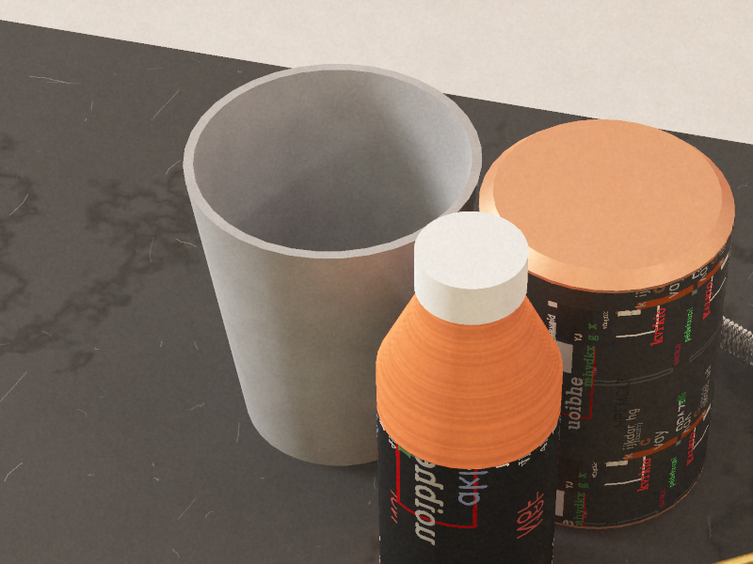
In this photo, of the cup at (322, 194) and the can at (623, 305), the one closer to the camera is the can.
The actual distance between the cup at (322, 194) and the can at (623, 305) is close to 0.138m.
Relative to the camera, the bottle at (468, 405) sits at a depth of 0.629m.
The range from the camera to the surface at (450, 195) is 0.736m.
In this image, the depth of the surface at (317, 156) is roughly 0.756m.
The range from the camera to the surface at (131, 290) is 0.816m.
